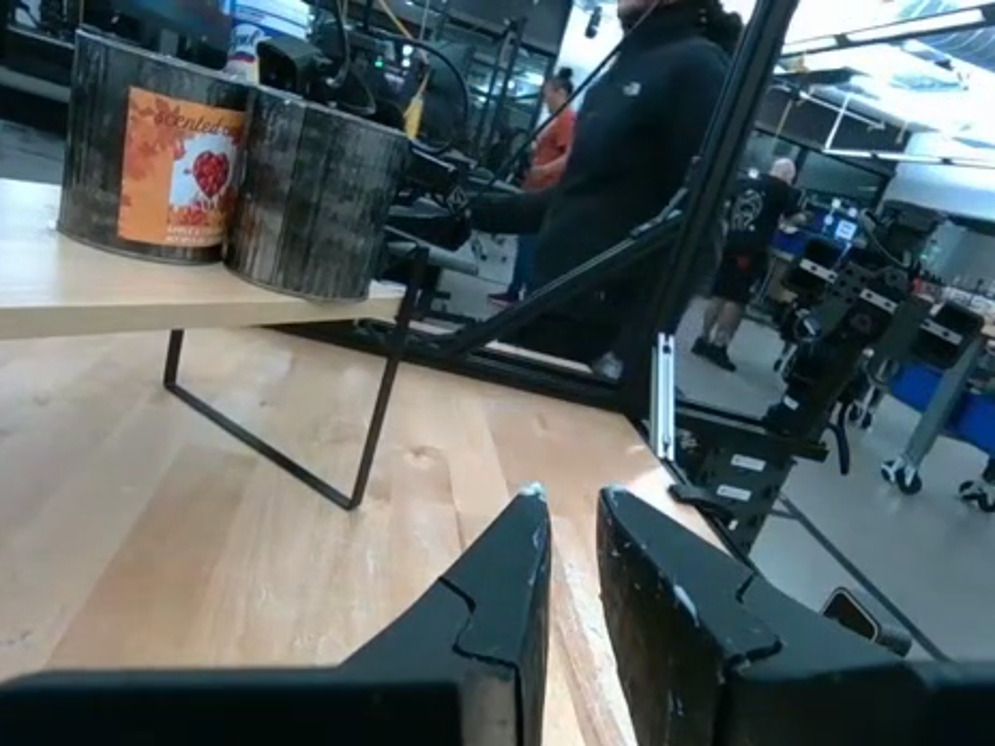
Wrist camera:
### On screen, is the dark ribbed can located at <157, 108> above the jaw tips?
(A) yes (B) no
A

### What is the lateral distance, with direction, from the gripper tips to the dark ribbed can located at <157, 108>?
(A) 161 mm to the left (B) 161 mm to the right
A

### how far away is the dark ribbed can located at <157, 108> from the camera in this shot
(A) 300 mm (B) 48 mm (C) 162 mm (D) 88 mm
A

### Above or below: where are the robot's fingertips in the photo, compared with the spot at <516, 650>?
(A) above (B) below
A

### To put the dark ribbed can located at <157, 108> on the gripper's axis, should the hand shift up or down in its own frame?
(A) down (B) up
B

